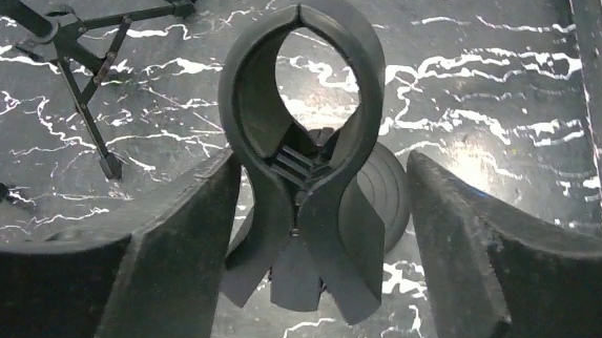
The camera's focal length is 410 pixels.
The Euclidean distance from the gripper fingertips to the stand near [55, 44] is 27 cm.
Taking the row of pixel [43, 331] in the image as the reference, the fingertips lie above it.
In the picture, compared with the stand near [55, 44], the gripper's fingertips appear lower.
